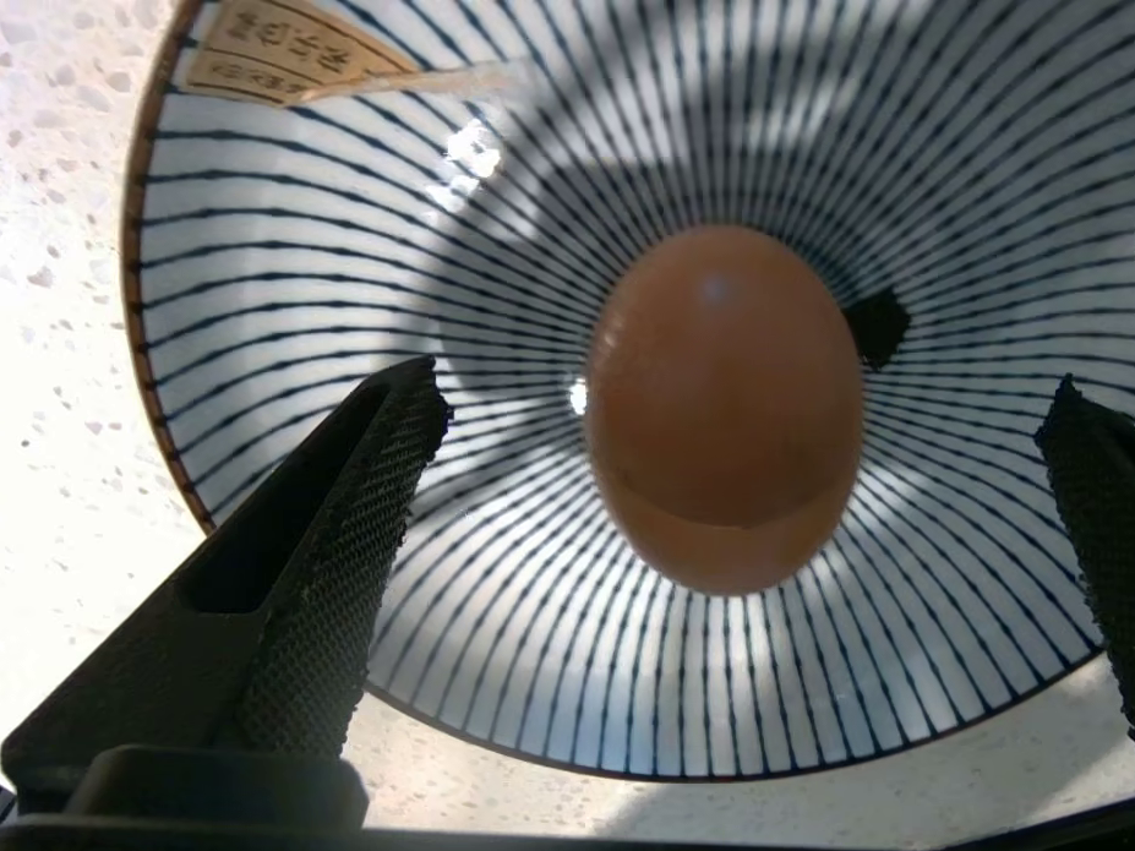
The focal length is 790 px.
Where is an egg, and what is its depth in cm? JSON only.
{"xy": [726, 405], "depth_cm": 10.8}
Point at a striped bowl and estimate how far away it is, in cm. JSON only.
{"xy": [1105, 185], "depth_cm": 12.4}
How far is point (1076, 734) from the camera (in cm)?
22.4
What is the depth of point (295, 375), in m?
0.132
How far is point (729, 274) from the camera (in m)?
0.108
